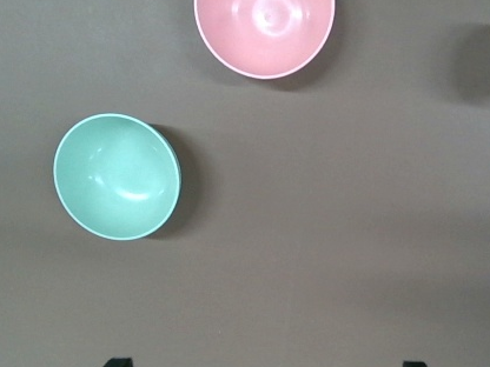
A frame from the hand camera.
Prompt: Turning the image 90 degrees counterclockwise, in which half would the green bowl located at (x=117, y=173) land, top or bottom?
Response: Bottom.

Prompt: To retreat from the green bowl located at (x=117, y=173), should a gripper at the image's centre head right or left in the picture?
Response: Right.

